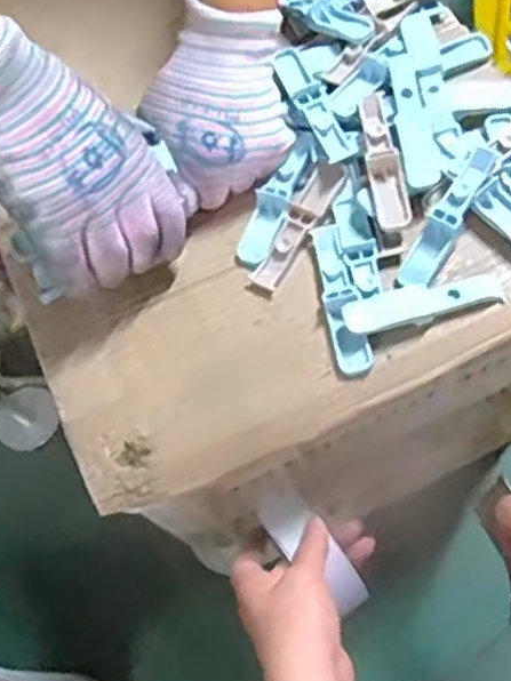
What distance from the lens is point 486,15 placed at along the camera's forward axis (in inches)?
31.32

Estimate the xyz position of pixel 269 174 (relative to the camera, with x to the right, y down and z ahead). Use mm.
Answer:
(10, -111, 534)

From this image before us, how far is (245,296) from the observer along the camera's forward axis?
51.0 centimetres

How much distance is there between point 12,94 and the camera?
16.63 inches

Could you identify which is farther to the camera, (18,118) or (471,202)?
(471,202)

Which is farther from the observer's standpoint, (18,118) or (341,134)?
(341,134)

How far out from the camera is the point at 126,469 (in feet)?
1.572

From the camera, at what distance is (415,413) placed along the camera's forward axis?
22.76 inches

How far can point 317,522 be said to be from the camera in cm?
52.0

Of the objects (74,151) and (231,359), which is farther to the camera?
(231,359)

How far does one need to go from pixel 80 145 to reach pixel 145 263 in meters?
0.084

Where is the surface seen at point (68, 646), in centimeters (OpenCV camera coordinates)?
(-16.4, 27.3, 74.7)

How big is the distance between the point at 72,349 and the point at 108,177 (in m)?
0.122

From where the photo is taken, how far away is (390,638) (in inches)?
27.61

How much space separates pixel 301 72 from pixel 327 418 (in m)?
0.243

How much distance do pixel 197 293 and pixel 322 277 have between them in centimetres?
8.2

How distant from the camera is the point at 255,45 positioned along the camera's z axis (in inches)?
19.91

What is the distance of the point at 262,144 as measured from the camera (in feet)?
1.664

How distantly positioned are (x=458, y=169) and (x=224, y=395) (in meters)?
0.207

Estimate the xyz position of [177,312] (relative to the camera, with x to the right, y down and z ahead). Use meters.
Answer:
(-0.047, -0.018, 0.513)

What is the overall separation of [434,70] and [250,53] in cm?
12.2
